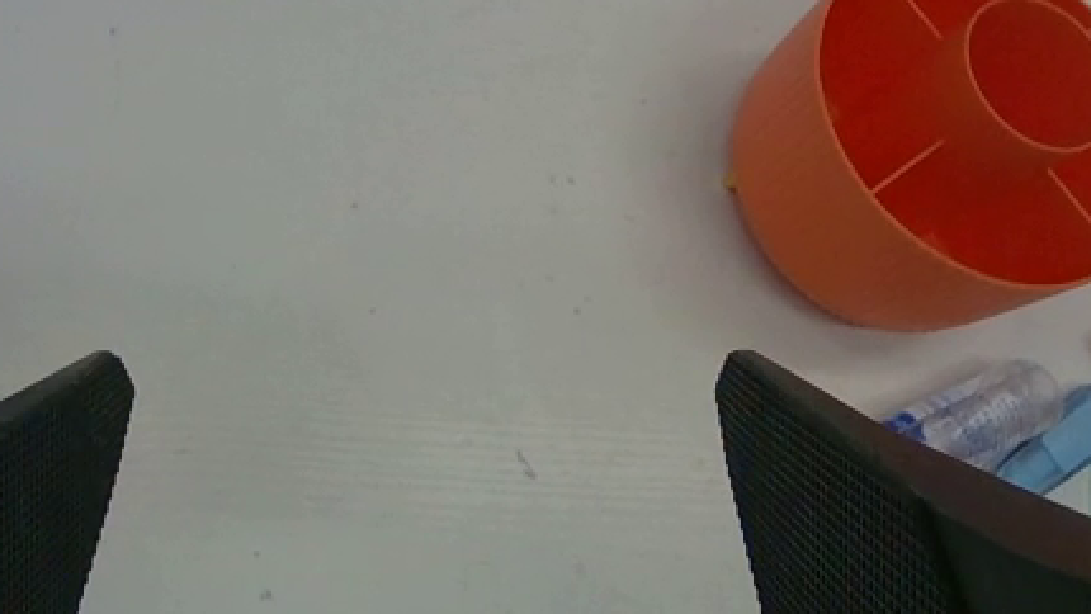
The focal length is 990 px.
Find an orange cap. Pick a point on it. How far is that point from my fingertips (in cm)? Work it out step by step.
Where the fingertips would meet: at (410, 420), depth ≈ 14.8 cm
Orange cap: at (947, 158), depth ≈ 36.0 cm
Forward = object depth − fingertip depth = 36.0 − 14.8 = 21.2 cm
Right of the fingertips ≈ 18.5 cm
Down from the fingertips ≈ -6.0 cm
Straight-line distance = √(forward² + right² + down²) = √(21.2² + 18.5² + (-6.0)²) = 28.8 cm
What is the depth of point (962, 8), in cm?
40.9
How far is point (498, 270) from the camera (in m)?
0.410
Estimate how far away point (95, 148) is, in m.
0.393
